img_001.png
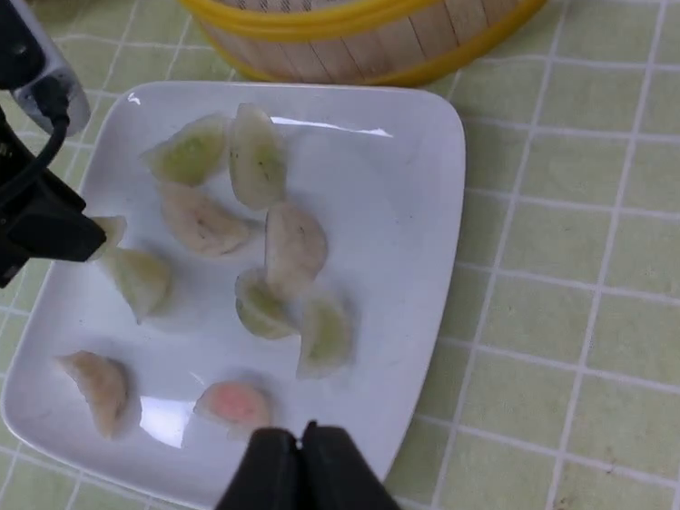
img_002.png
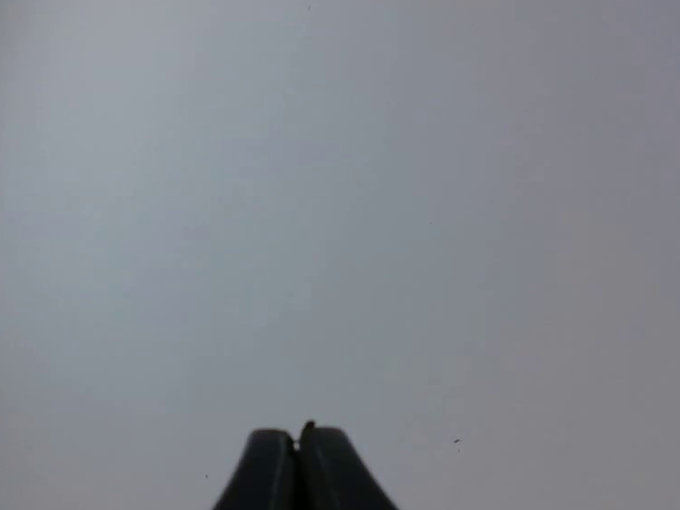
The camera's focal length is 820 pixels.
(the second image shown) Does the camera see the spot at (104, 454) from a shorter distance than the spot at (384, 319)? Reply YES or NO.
NO

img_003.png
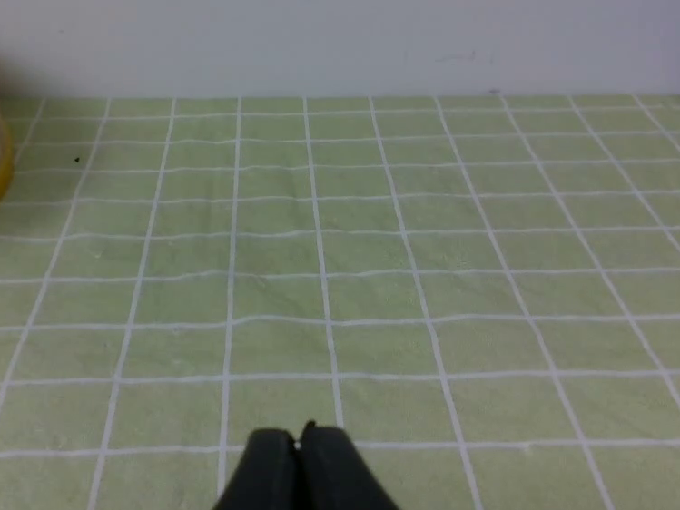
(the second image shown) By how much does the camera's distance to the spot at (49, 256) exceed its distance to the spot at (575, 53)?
Roughly 0.254 m.

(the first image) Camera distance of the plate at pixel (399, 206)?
The plate at pixel (399, 206) sits about 0.437 m away.

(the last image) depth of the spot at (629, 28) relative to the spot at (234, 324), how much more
by 0.190 m

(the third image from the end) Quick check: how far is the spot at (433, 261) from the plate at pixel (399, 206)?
roughly 0.043 m

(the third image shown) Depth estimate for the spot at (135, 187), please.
Maybe 0.492 m.

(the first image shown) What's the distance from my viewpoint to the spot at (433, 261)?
Depth: 0.409 m.

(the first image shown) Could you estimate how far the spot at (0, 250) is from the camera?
Roughly 0.350 m from the viewpoint.

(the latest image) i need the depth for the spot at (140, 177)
About 0.503 m.

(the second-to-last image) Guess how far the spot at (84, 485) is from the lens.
Approximately 0.875 m.

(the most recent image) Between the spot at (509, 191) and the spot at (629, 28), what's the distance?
My estimate is 0.169 m.

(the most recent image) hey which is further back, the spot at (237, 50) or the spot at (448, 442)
The farther one is the spot at (237, 50).

